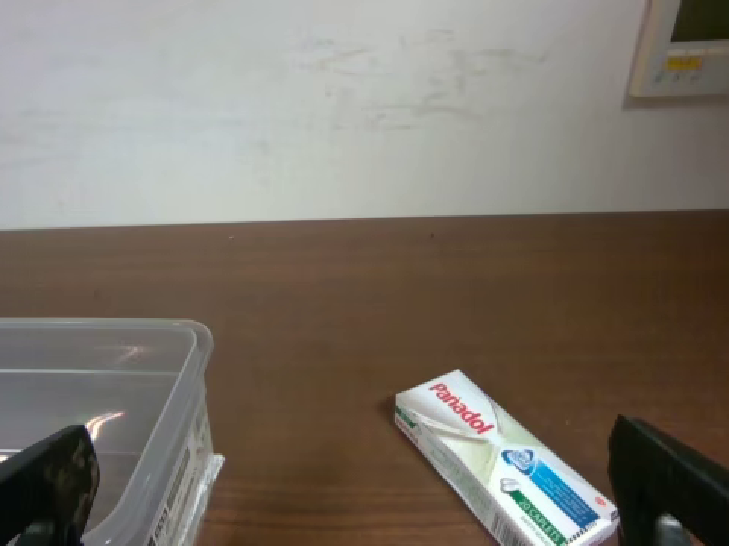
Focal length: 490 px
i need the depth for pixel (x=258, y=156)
About 58.4 centimeters.
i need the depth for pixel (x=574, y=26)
About 53.0 centimeters.
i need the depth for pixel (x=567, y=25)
About 52.9 centimeters.
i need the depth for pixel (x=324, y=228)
About 60.7 centimeters.
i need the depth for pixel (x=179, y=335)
About 25.0 centimeters.
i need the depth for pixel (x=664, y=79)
About 55.8 centimeters.
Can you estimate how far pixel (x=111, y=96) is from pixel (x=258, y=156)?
About 17.8 centimeters.
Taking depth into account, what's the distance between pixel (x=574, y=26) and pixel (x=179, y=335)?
About 51.5 centimeters.
